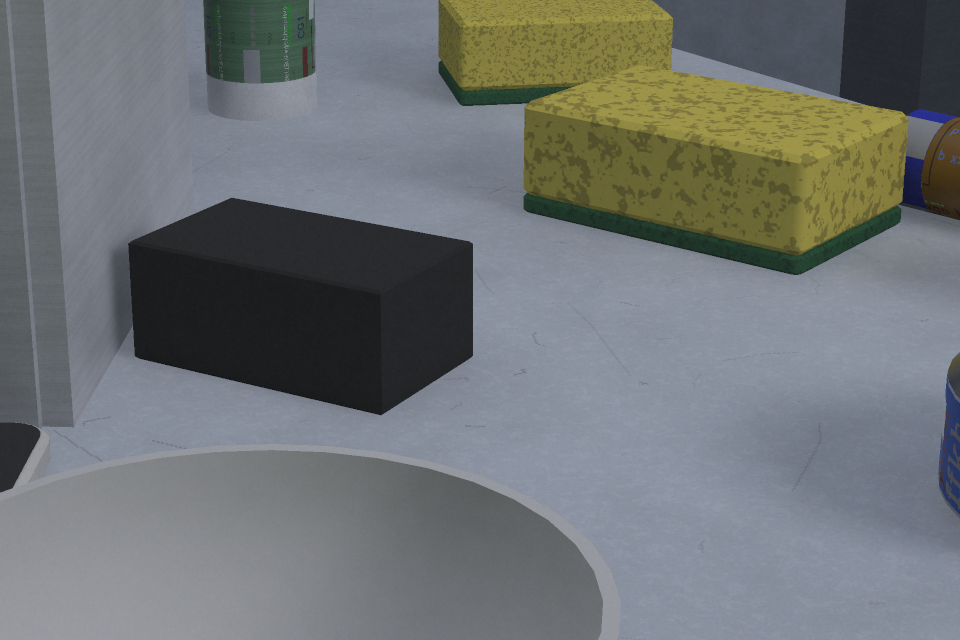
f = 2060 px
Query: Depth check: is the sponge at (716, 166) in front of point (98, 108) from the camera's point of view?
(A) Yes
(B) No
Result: B
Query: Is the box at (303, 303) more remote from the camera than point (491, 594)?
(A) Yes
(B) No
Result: A
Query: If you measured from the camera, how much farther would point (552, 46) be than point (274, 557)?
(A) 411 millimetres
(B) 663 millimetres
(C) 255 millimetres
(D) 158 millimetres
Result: A
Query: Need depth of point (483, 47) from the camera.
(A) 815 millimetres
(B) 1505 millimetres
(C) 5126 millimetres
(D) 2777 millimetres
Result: A
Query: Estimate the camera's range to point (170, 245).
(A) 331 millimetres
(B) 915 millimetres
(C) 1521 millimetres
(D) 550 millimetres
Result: D
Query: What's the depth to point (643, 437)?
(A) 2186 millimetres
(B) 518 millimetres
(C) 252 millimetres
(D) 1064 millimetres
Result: B
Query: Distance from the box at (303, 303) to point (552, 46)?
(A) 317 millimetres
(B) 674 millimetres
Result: A
